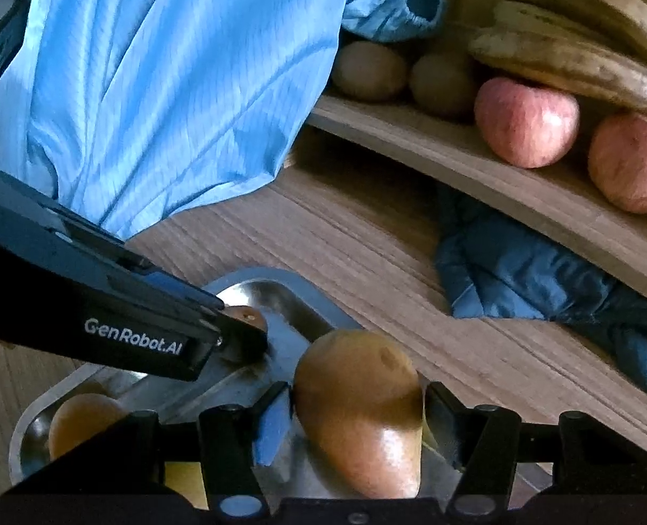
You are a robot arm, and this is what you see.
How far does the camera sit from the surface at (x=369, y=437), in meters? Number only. 0.112
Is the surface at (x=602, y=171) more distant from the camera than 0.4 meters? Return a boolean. false
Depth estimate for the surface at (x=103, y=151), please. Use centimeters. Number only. 23.9
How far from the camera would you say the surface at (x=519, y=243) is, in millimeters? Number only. 205
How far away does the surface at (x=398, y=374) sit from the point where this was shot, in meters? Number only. 0.122
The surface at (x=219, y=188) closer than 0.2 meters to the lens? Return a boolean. false
